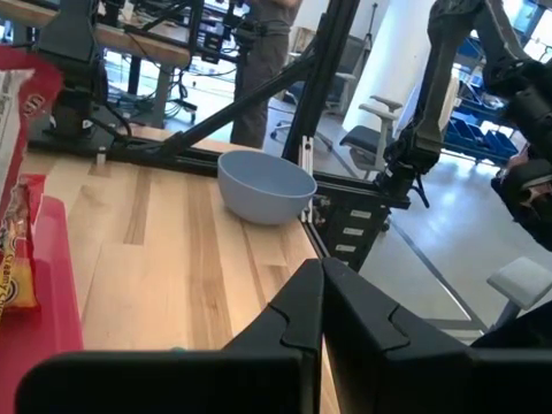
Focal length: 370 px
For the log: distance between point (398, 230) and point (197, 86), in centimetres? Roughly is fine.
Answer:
233cm.
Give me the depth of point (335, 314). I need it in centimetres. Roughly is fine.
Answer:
8cm.
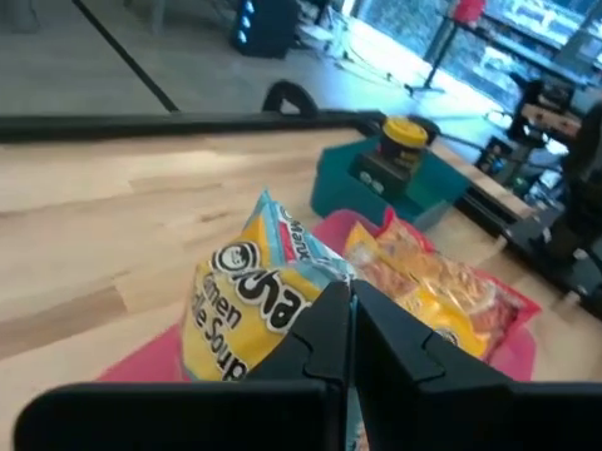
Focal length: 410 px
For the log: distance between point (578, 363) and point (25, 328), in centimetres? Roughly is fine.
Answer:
49cm.
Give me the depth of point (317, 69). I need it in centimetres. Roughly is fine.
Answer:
377cm.
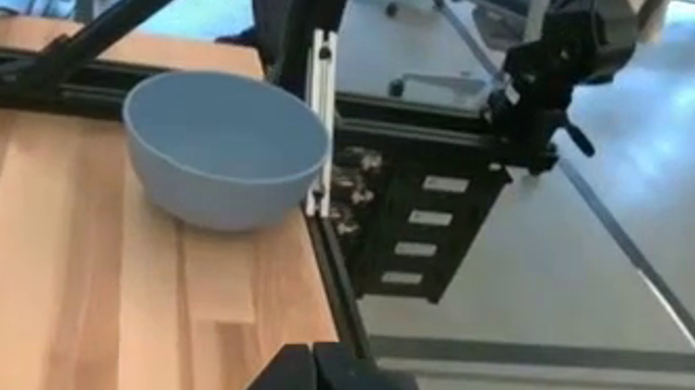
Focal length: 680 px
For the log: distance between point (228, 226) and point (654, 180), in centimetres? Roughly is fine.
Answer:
273cm.
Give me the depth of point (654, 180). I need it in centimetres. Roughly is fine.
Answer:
287cm.
